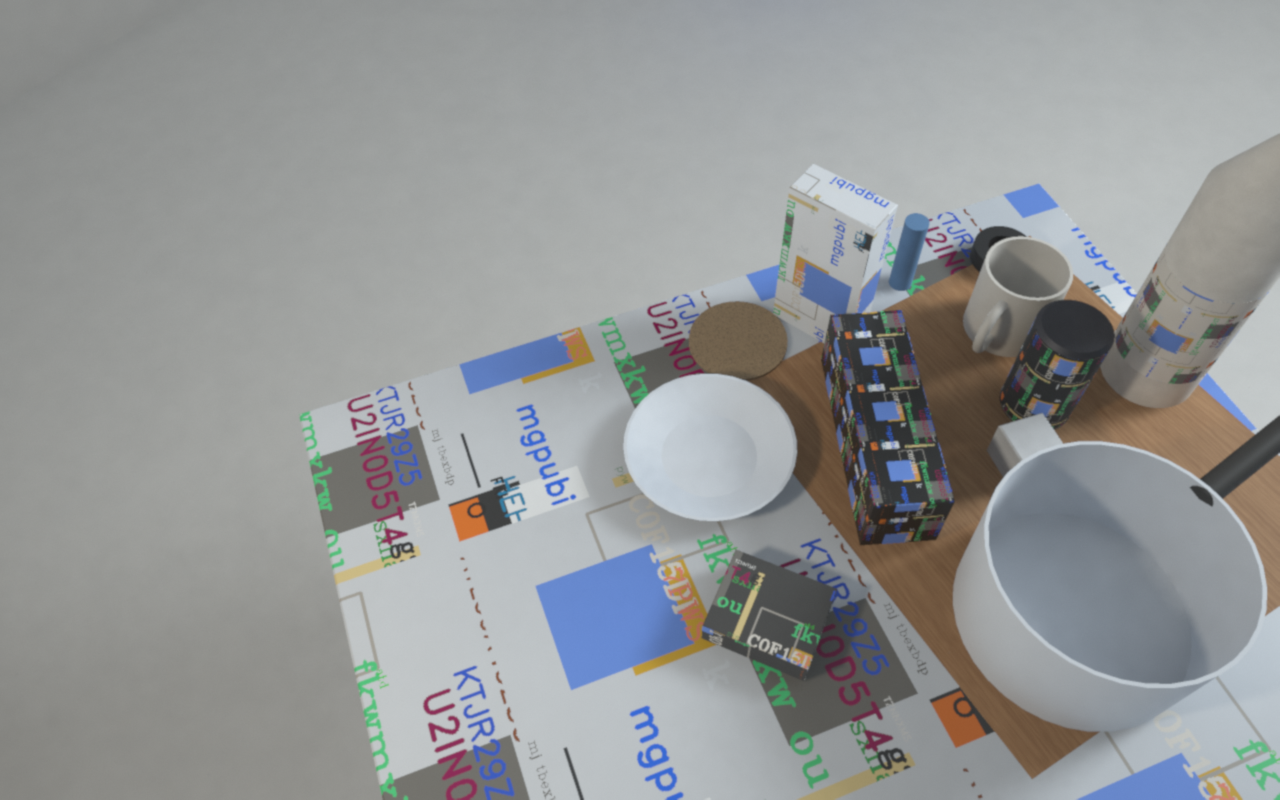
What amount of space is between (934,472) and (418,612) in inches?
17.89

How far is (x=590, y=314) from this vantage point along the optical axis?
1.949 m

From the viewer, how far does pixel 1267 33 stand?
2.386 m

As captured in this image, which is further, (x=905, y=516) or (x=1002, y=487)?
(x=905, y=516)

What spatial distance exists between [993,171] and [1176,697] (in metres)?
1.657

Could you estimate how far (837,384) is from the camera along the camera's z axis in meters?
0.911

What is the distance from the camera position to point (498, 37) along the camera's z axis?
97.13 inches

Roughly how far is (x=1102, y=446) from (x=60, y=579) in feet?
5.339

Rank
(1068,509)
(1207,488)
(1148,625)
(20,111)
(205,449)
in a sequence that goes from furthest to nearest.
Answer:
1. (20,111)
2. (205,449)
3. (1068,509)
4. (1148,625)
5. (1207,488)

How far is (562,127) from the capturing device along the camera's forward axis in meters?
2.267

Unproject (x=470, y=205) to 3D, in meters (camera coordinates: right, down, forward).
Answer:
(-0.369, -0.423, 2.132)

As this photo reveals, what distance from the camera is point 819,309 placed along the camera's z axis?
96.0cm

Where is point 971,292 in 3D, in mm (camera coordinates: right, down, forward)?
(347, -112, 1025)

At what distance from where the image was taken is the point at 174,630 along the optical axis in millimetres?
1598

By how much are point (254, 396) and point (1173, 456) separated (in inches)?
61.12

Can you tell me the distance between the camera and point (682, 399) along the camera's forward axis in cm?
94.3

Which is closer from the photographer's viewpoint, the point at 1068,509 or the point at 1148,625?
the point at 1148,625
